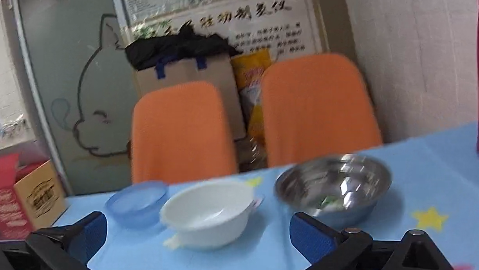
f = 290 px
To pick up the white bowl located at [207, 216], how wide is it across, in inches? ~4.2 in
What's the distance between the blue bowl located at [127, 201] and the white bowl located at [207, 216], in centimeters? ~14.6 cm
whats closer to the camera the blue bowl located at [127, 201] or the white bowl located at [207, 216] the white bowl
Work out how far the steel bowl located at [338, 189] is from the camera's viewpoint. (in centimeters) ~34.1 cm
